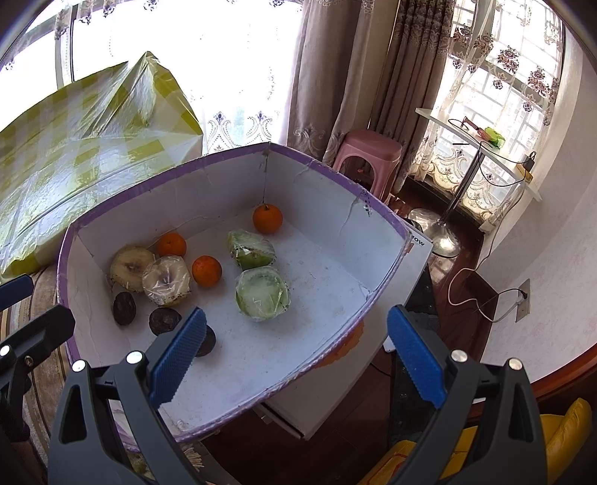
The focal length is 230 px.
### If I'm looking through this camera, how far away is point x=326, y=273 (millimetres)? Tell me briefly.
Depth: 310 millimeters.

### If I'm looking through this camera, how far away is the purple-edged box seen at x=336, y=209 (millimetres)? Tell me briefly.
Depth: 297 millimeters.

### If I'm looking through this camera, how far away is point x=194, y=221 (millimetres)? Tell me briefly.
Depth: 313 millimeters.

